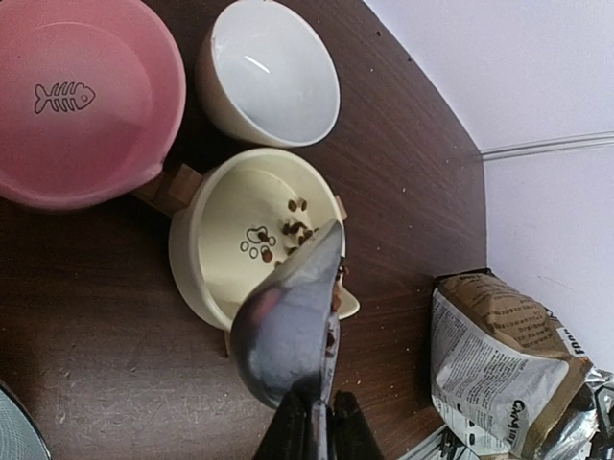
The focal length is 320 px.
| camera range to the cream bowl near (x=222, y=205) | 7.9 inches. |
| the spot at pixel (x=83, y=50) camera range | 5.1 inches. |
| the metal scoop near (x=289, y=327) depth estimate | 3.8 inches. |
| measured distance the cream bowl near (x=222, y=205) to the spot at pixel (x=540, y=239) | 35.2 inches. |
| more remote of the spot at pixel (x=498, y=397) and the spot at pixel (x=237, y=100) | The spot at pixel (x=498, y=397). |
